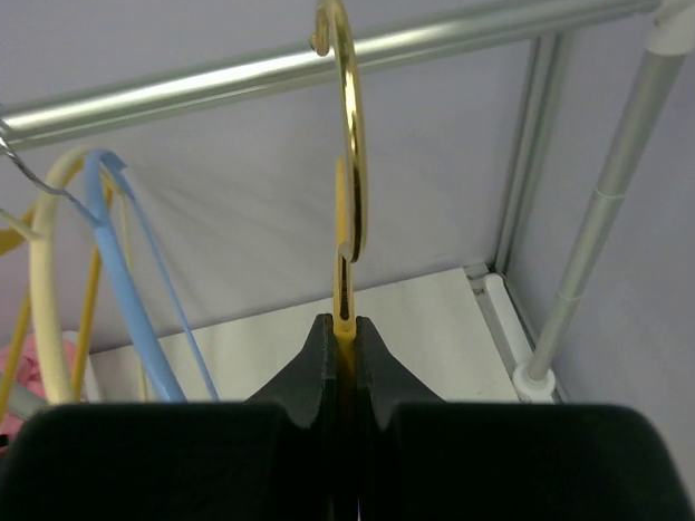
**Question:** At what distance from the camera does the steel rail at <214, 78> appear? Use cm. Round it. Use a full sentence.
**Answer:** Relative to the camera, the steel rail at <214, 78> sits at a depth of 20 cm.

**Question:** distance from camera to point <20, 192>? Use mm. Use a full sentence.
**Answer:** Relative to the camera, point <20, 192> sits at a depth of 491 mm.

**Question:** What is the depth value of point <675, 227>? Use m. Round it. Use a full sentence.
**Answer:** From where the picture was taken, point <675, 227> is about 0.36 m away.

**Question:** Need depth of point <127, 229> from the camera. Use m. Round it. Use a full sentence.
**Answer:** The camera sees point <127, 229> at a depth of 0.56 m.

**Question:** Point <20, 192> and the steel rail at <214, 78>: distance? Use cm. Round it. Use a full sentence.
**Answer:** The steel rail at <214, 78> lies at a distance from point <20, 192> of about 42 cm.

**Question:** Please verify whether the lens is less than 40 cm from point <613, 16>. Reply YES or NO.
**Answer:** YES

